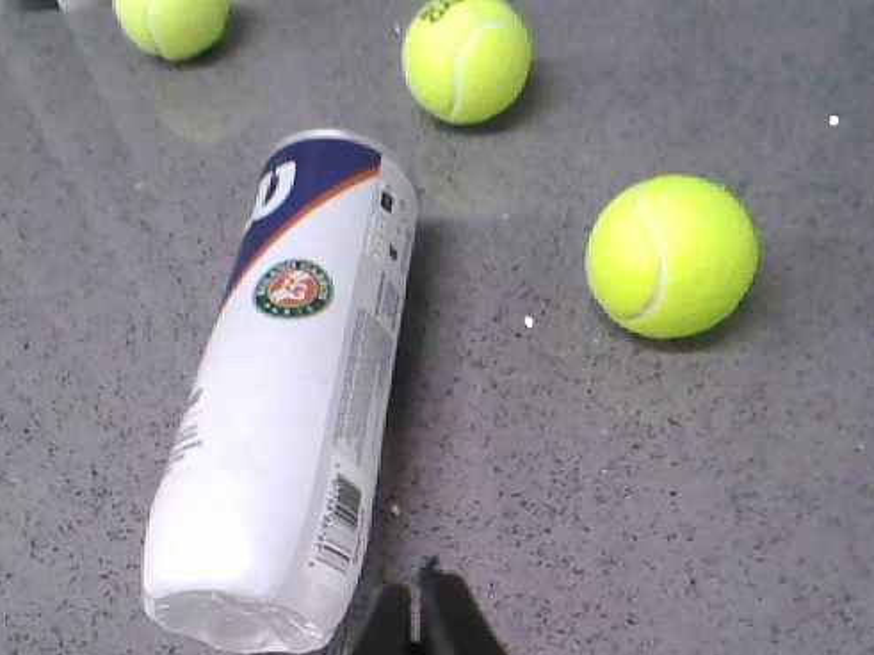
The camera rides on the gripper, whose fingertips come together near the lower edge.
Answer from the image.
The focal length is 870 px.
Which direction, up or down in its own view, must the hand go to point right at the tennis ball at pixel (673,244)?
up
Does reaching the can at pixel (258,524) mean moving the hand left or right?
left
how far ahead of the gripper tips is the tennis ball at pixel (673,244) along its axis
[inches]
9.0 inches
Approach-axis distance from fingertips to the can, please. [inches]
5.2 inches
Left or right: where is the tennis ball at pixel (673,244) relative to the jaws?
right
